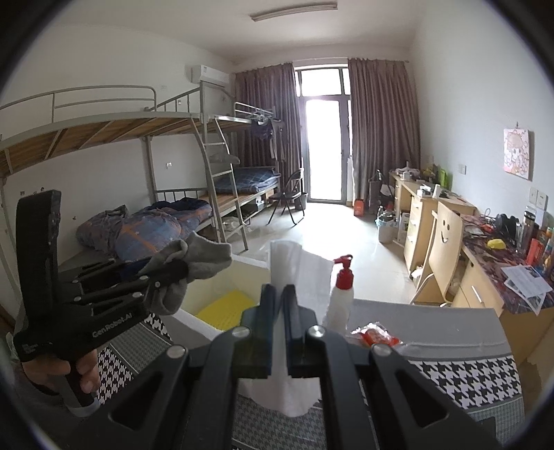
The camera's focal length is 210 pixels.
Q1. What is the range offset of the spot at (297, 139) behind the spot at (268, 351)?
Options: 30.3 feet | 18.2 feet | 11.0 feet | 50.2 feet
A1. 11.0 feet

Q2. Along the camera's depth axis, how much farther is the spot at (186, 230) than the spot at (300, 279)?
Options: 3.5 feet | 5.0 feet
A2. 5.0 feet

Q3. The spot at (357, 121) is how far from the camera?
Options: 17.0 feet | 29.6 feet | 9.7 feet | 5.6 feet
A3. 9.7 feet

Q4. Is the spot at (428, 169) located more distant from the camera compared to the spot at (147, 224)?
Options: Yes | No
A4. Yes

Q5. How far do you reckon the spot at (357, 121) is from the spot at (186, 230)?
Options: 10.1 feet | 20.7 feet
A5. 10.1 feet

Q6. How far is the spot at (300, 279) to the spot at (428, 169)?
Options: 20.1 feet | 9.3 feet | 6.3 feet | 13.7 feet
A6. 9.3 feet

